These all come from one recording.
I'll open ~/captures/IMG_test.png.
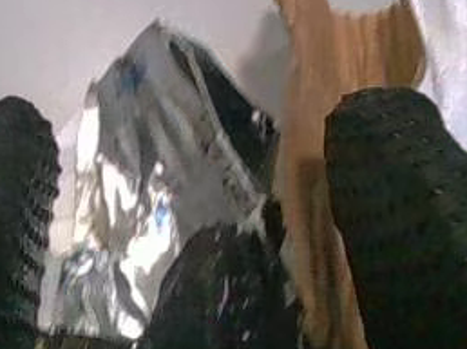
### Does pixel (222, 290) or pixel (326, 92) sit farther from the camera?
pixel (326, 92)

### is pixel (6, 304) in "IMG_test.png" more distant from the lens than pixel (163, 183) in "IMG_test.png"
nope

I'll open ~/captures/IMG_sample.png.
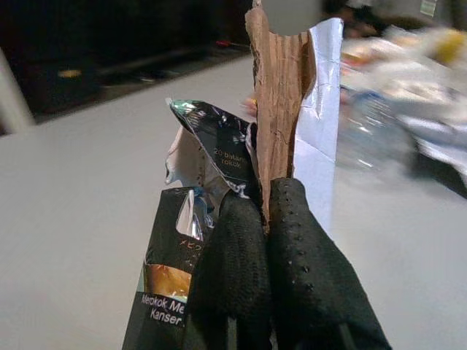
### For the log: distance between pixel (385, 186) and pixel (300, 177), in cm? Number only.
19

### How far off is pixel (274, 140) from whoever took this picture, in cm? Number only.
12

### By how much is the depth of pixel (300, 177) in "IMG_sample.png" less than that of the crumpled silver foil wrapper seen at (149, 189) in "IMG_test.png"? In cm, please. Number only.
2

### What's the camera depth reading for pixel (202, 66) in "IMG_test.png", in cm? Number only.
15

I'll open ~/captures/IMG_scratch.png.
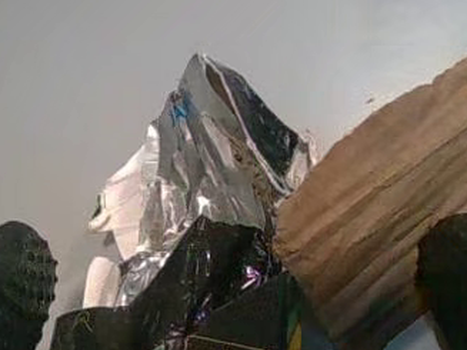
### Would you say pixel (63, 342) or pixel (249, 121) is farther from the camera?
pixel (249, 121)

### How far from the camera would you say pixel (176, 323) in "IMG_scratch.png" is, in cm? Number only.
9

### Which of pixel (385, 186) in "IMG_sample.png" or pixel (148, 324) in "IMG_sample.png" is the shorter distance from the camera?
pixel (148, 324) in "IMG_sample.png"

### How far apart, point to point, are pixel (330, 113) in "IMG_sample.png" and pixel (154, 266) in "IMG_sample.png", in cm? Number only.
10

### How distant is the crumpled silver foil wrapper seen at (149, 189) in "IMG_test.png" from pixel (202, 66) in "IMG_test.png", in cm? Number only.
3

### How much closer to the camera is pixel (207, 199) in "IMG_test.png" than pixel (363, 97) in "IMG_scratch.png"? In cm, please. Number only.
2

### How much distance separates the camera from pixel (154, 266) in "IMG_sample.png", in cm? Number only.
11

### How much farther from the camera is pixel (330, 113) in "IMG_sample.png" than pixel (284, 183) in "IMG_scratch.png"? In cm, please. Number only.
2

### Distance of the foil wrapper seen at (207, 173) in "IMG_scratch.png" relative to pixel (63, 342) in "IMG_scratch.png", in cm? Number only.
4

